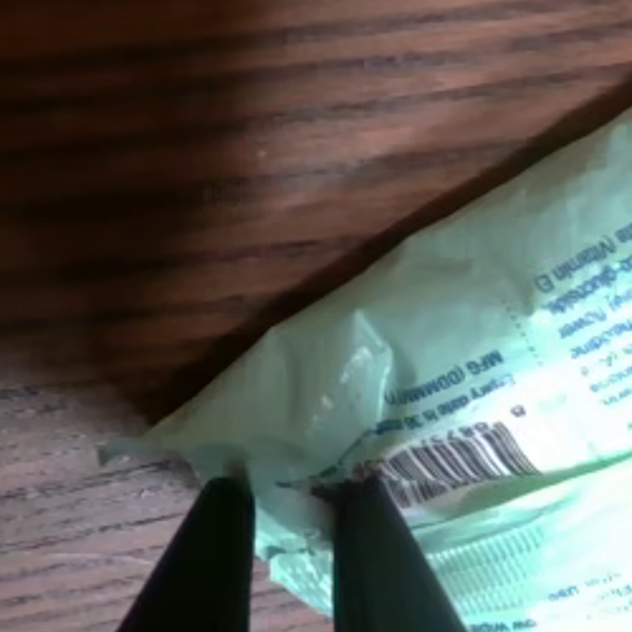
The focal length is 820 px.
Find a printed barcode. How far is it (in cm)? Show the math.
Position in the image: (438, 466)
Edges: (385, 480), (519, 445)
Size in the image = √((519 - 385)² + (480 - 445)²) = 138 px
True size ≈ 1.5 cm
Depth = focal length · true size / size in the image = 820 · 1.5 / 138 = 8.9 cm
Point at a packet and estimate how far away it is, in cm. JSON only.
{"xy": [618, 377], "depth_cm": 8.4}
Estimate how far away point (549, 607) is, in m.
0.092
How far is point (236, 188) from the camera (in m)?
0.084
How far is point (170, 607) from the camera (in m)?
0.064
